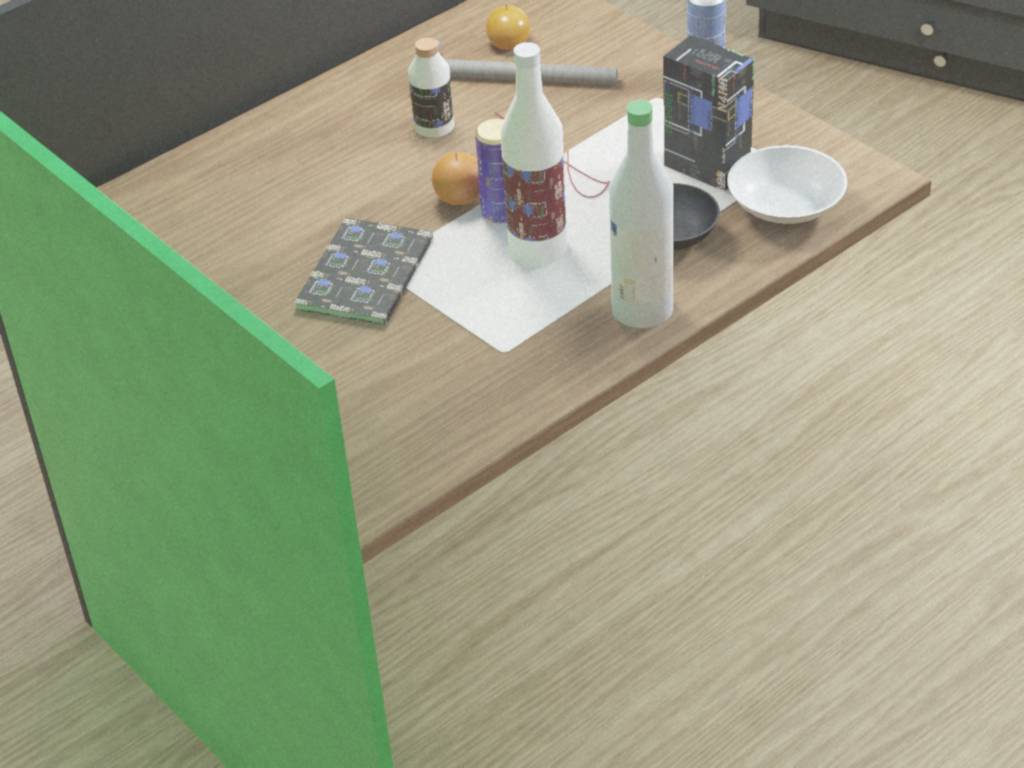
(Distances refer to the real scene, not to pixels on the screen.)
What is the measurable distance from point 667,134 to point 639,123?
0.38 meters

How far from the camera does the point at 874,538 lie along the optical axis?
10.775ft

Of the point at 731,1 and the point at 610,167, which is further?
the point at 731,1

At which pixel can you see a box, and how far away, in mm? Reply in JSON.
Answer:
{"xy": [706, 110], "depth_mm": 2624}

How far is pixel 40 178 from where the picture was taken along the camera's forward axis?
94.30 inches

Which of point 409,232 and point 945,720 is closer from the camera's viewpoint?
point 409,232

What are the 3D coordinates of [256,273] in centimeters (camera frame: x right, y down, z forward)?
(-32.9, -14.2, 261.8)

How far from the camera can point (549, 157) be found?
248.8cm

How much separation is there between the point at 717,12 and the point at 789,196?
30.8cm

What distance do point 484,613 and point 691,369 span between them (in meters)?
0.66

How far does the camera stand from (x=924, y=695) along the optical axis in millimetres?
3045

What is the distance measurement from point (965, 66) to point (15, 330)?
2.19 meters

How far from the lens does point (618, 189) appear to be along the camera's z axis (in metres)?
2.38

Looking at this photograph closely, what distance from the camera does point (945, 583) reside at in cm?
320.6

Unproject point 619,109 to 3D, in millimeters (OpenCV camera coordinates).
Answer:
(150, -384, 2844)

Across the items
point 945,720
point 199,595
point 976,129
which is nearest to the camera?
point 199,595

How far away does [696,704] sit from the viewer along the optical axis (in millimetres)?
3055

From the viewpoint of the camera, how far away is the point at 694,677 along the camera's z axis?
3094 millimetres
